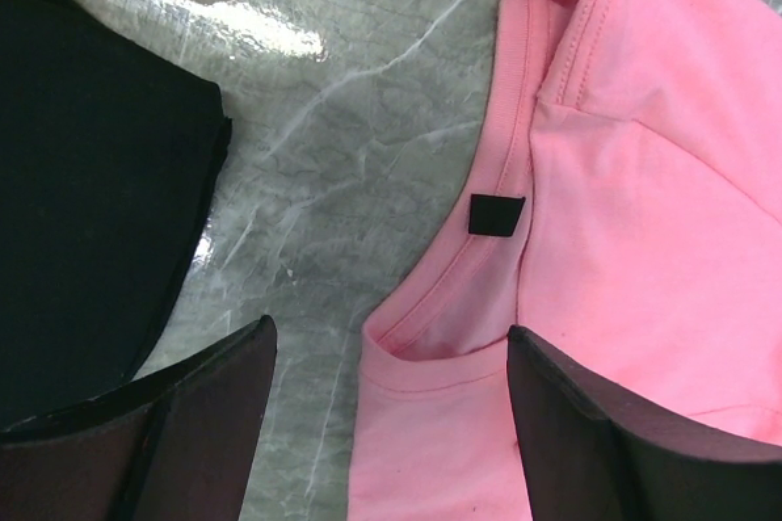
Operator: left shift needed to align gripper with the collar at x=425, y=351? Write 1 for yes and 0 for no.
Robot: 0
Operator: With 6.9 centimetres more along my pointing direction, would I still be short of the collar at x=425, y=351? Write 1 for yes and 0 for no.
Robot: 0
